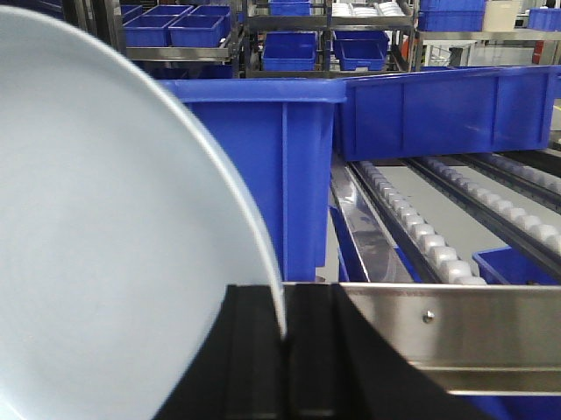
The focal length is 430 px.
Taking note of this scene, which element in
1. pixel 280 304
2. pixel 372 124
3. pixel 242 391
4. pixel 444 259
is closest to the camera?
pixel 242 391

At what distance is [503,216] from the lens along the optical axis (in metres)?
0.593

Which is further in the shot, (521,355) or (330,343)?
(521,355)

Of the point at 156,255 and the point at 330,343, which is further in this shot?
the point at 156,255

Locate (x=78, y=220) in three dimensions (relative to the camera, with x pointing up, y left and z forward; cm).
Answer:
(-0.9, 6.6, 14.3)

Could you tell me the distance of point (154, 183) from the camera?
13.0 centimetres

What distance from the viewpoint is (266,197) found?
31.7 centimetres

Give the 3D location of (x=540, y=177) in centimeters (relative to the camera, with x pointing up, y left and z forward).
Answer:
(3.0, -45.3, 76.4)

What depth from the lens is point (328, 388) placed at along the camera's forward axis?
3.16 inches

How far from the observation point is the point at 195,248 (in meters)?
0.132

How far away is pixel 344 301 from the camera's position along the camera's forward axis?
10.3cm

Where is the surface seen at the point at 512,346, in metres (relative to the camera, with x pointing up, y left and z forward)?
(-0.115, -0.175, 0.330)

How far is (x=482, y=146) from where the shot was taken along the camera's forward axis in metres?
0.905

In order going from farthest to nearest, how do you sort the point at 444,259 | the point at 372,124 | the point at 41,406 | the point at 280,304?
the point at 372,124, the point at 444,259, the point at 41,406, the point at 280,304

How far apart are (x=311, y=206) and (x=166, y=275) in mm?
189

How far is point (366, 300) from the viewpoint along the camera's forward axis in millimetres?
328

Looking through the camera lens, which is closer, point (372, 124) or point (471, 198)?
point (471, 198)

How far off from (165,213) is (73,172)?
33 mm

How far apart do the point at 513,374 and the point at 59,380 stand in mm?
323

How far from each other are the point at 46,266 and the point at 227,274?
6.8 cm

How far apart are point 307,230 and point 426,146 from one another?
0.656m

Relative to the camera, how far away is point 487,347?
1.089 ft
